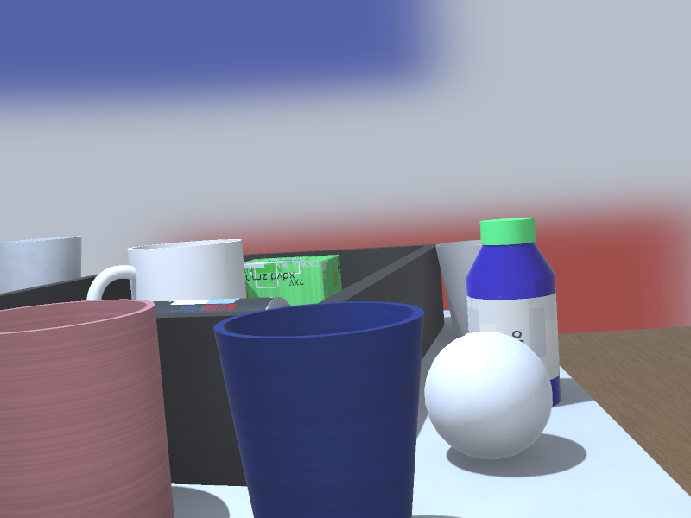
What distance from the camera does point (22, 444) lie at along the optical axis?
0.239m

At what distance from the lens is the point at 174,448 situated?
324 mm

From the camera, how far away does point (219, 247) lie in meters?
0.540

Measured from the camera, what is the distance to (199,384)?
0.318 m

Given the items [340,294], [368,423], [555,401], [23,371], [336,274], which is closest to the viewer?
[368,423]

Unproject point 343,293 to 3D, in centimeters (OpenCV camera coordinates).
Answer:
(-0.1, 1.7, 36.1)

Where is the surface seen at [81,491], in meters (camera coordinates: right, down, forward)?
(-0.088, 0.078, 0.245)

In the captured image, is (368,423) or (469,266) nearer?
(368,423)

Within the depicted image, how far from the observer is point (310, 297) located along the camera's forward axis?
0.608m

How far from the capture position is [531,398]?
306mm

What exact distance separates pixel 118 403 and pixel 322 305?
0.079m

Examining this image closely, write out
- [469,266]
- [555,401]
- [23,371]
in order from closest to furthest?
[23,371] → [555,401] → [469,266]

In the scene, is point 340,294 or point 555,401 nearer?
point 340,294

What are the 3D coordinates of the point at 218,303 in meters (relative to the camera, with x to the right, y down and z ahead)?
(-0.071, 0.025, 0.410)

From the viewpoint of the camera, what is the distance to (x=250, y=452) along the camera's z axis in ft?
0.727

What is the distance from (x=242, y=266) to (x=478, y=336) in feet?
0.921

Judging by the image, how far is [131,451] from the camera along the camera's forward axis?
0.846 ft

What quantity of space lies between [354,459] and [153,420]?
9.4 centimetres

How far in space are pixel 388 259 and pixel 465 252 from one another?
10.0cm

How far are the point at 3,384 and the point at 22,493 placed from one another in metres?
0.037

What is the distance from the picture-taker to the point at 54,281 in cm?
58.0

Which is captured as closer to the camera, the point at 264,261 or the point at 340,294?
the point at 340,294

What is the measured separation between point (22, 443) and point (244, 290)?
33.2cm
